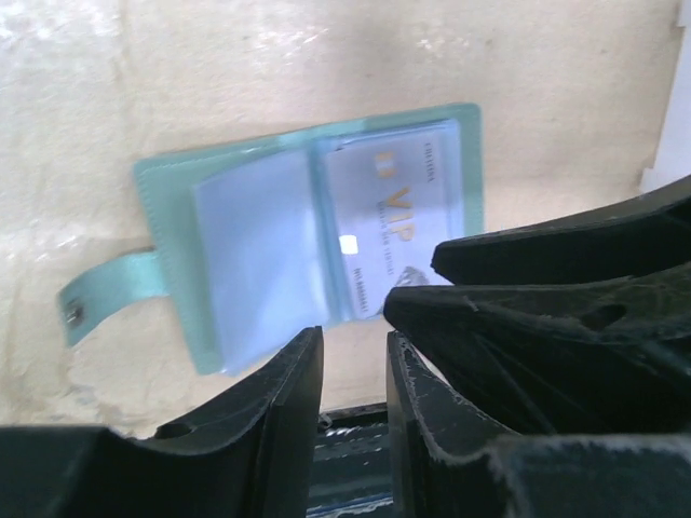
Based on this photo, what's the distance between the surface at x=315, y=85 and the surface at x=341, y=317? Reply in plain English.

The actual distance between the surface at x=315, y=85 and the surface at x=341, y=317 is close to 11.8 cm.

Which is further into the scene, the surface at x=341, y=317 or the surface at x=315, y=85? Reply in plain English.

Between the surface at x=341, y=317 and the surface at x=315, y=85, the greater distance from the camera belongs to the surface at x=341, y=317.

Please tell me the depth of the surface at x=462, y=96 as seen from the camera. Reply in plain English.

The distance from the camera to the surface at x=462, y=96 is 22.2 cm.

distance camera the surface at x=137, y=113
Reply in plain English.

Along the camera's viewing axis, the surface at x=137, y=113 is 19.2 cm out.

